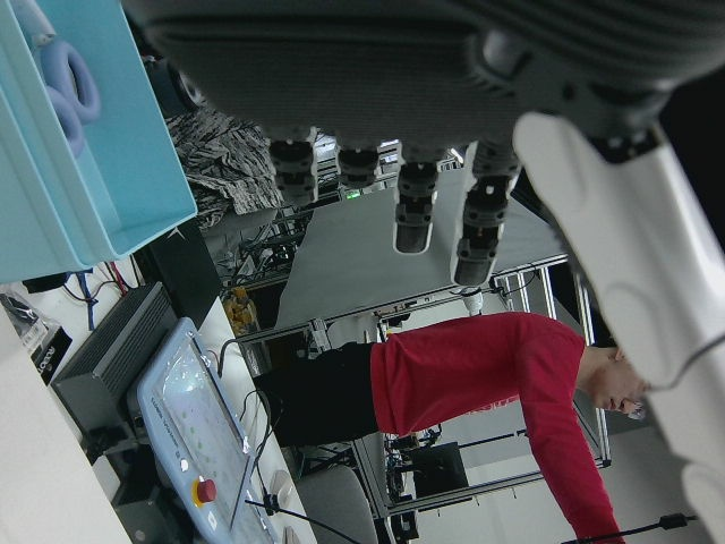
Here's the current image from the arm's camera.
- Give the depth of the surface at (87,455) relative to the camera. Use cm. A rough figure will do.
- Maybe 63 centimetres.
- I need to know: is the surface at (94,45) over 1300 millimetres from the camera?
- nope
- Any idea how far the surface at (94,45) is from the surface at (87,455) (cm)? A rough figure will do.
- That's roughly 49 centimetres.
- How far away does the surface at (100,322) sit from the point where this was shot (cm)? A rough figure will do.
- Close to 74 centimetres.
